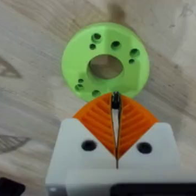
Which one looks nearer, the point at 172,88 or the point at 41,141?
the point at 172,88

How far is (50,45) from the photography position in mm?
209

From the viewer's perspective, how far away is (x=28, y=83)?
23.9 centimetres

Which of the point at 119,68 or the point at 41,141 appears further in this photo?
the point at 41,141

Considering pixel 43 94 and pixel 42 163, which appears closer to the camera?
pixel 43 94

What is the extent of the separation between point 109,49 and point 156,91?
0.08m

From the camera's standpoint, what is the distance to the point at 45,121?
27.3cm

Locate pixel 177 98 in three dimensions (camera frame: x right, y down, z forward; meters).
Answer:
(0.097, 0.001, 0.236)

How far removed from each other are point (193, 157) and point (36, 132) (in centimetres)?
23.7

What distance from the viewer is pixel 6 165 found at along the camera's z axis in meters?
0.34

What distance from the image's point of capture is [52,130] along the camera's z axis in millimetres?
282

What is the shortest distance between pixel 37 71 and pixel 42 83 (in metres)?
0.01

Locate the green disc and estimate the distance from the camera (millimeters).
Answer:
(105, 61), 210 millimeters

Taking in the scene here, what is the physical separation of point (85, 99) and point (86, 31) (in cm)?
7.1

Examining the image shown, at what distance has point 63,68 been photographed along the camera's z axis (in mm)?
199

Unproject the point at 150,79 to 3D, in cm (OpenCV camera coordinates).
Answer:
(5.9, -2.1, 22.3)

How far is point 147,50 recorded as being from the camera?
0.20 meters

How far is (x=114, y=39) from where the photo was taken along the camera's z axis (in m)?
0.18
